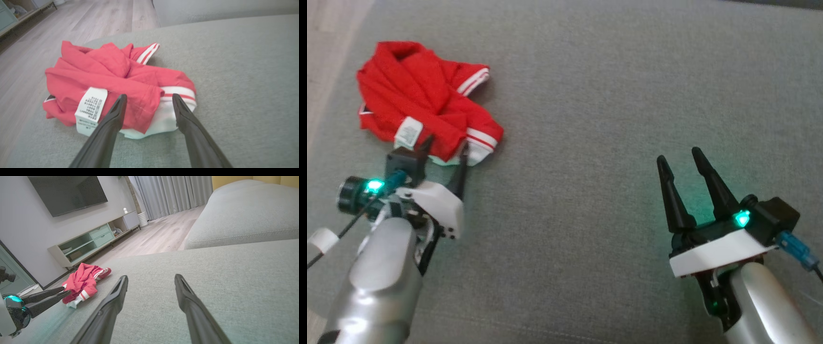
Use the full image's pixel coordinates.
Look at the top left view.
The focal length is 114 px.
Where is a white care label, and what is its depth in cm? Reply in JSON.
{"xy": [92, 107], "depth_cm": 11.3}
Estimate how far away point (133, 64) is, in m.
0.16
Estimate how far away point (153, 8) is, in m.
1.43
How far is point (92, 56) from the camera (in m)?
0.17
